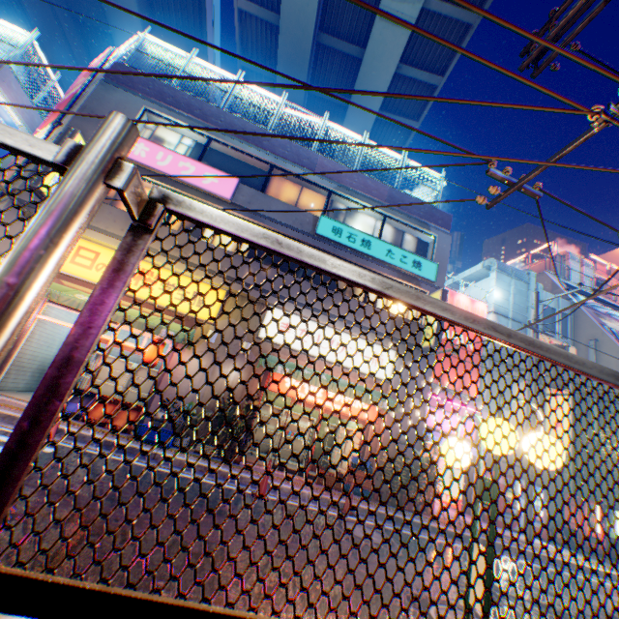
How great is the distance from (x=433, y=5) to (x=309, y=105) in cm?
1037

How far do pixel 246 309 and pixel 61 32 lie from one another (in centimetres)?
3071

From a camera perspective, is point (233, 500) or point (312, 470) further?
point (312, 470)

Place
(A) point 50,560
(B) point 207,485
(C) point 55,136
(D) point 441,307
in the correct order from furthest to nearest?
(C) point 55,136 > (B) point 207,485 > (A) point 50,560 > (D) point 441,307

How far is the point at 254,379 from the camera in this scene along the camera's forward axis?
1098 centimetres

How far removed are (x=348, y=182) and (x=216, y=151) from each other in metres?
5.97

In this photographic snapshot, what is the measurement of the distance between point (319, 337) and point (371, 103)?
18.6m

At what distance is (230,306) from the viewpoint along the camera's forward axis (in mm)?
11445

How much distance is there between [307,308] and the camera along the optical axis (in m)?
11.9

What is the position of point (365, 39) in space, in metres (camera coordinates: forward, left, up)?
(19.61, -3.52, 17.13)

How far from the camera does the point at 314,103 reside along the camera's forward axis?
24.5m

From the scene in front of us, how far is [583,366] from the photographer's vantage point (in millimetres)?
1356

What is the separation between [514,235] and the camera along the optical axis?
72.0 metres

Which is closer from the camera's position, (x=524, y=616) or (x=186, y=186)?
(x=524, y=616)

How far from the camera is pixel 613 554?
1355 cm

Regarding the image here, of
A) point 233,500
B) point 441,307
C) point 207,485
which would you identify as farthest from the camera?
point 207,485

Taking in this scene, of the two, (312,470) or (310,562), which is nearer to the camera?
(310,562)

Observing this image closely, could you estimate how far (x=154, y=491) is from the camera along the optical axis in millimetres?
5660

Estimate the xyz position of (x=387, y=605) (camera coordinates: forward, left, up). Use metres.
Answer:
(0.94, -0.24, -0.90)

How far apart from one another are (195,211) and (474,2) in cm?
2466

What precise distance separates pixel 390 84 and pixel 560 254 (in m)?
19.3

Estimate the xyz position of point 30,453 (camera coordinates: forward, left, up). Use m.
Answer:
(0.79, 0.71, -0.37)

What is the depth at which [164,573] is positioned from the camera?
11.0 feet
